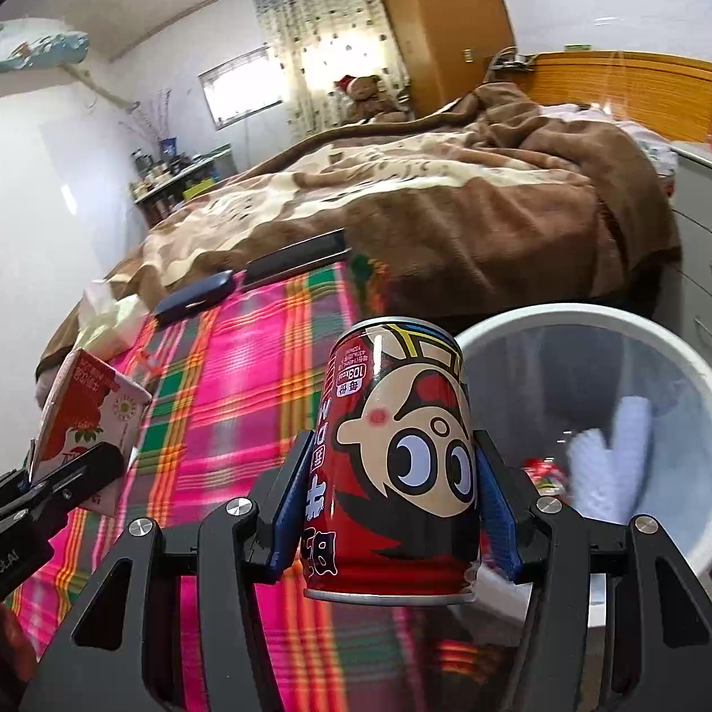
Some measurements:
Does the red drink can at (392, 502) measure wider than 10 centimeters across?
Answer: No
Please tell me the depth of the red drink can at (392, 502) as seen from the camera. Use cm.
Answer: 7.9 centimeters
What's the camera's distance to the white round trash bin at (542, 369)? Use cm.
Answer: 29.3 centimeters
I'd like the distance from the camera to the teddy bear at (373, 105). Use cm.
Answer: 200.1 centimeters
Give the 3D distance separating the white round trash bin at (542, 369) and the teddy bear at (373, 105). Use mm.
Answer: 2473 millimeters
